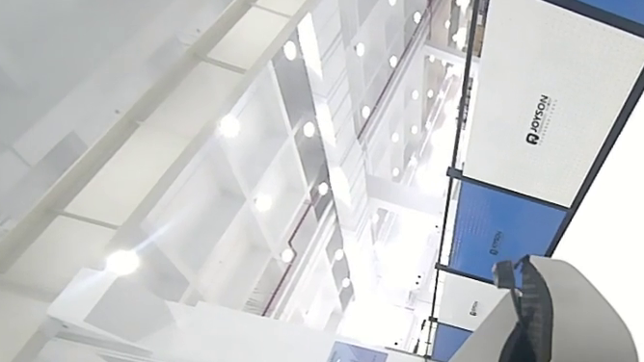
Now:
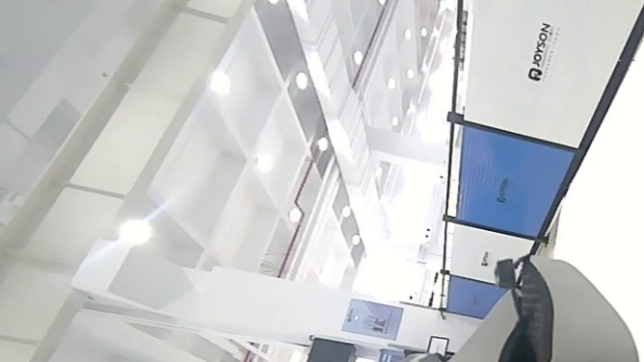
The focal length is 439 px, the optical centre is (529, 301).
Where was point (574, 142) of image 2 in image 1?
[566, 202]
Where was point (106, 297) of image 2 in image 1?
[81, 327]
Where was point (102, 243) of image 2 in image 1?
[87, 272]
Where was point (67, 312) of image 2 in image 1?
[37, 340]
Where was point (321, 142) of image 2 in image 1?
[321, 187]
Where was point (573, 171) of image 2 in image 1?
[563, 227]
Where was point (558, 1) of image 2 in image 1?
[557, 76]
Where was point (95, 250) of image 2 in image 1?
[79, 279]
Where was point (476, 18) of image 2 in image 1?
[480, 85]
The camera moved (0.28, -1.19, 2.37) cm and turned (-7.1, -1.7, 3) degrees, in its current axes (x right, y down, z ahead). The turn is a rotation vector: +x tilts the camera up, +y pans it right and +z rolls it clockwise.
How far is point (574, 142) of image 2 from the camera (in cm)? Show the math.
In image 1: (566, 202)
Lens distortion: small
Corrected for the turn = (566, 202) rotated by (7.1, 1.7, -3) degrees = (574, 140)
Parallax in y = 140 - 142 = -2 px, too small to triangulate
Depth by eye ≈ 315.7 cm
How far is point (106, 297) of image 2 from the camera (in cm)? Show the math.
In image 1: (81, 327)
Lens distortion: too large to triangulate
Depth by eye ≈ 507.4 cm
